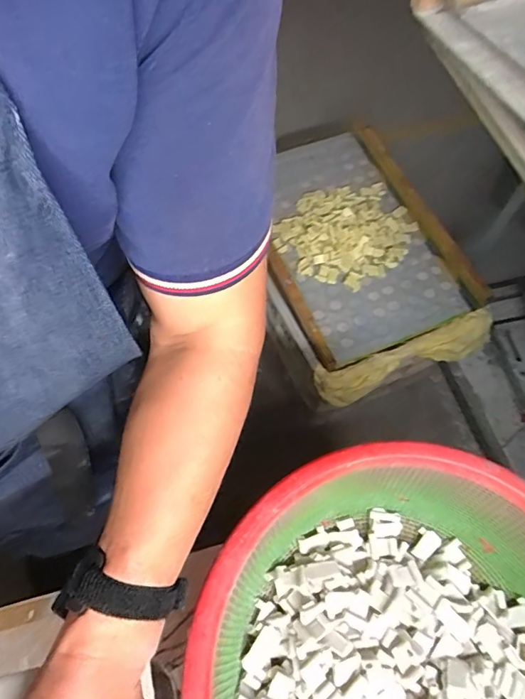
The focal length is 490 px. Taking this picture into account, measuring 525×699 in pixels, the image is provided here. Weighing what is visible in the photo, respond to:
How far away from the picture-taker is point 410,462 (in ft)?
1.758

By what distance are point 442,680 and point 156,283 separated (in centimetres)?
53.3

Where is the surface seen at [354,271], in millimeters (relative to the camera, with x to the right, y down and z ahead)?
(214, -181, 1133)

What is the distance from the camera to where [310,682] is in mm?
506

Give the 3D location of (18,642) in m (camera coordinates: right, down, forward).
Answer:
(-0.283, 0.341, 0.565)

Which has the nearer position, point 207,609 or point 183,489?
point 183,489

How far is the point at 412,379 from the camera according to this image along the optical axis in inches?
46.35

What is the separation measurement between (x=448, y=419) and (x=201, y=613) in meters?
1.029

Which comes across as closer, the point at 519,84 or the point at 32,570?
the point at 519,84

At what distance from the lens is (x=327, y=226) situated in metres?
1.162

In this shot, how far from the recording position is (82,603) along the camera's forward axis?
0.952 feet

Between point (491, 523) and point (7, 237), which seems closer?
point (7, 237)

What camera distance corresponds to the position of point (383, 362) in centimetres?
102.3

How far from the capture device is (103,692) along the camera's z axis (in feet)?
0.925

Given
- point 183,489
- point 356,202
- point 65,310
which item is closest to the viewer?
point 65,310

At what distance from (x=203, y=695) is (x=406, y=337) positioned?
2.626 ft

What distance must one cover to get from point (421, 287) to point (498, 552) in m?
0.683

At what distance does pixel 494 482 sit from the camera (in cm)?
52.7

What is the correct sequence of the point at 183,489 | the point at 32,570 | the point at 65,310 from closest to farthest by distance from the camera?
the point at 65,310 < the point at 183,489 < the point at 32,570

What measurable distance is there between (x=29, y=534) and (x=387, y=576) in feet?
1.385

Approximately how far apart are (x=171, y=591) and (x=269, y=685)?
0.980 ft

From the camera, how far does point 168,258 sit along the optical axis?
0.853ft

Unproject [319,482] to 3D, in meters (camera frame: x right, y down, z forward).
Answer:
(0.059, 0.138, 0.505)
